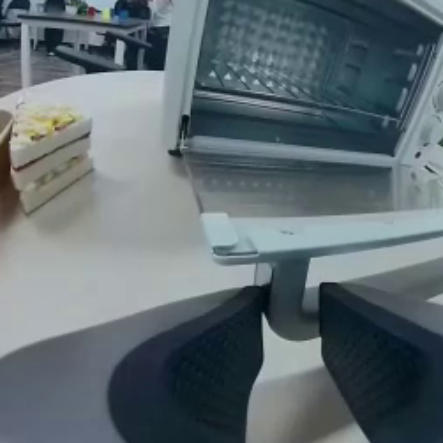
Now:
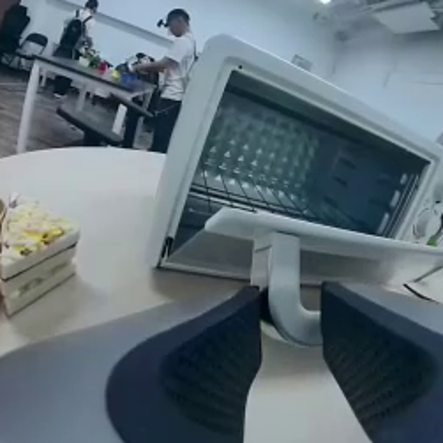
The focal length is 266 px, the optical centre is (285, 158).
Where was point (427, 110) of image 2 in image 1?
hidden
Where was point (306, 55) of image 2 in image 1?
out of view
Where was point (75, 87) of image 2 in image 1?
[67, 42]
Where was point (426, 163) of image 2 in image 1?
[442, 29]
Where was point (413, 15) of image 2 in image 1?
out of view
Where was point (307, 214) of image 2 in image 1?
[321, 103]
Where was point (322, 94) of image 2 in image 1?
out of view
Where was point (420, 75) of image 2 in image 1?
out of view
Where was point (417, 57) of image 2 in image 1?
out of view
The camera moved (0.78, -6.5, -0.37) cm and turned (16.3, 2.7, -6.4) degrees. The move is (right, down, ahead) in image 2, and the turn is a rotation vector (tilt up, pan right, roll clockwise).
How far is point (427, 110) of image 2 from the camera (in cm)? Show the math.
Same point in image 1: hidden, so can't triangulate
Depth by eye ≈ 304.0 cm
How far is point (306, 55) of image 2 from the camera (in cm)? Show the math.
Same point in image 1: out of view, so can't triangulate
Depth by eye ≈ 499.2 cm
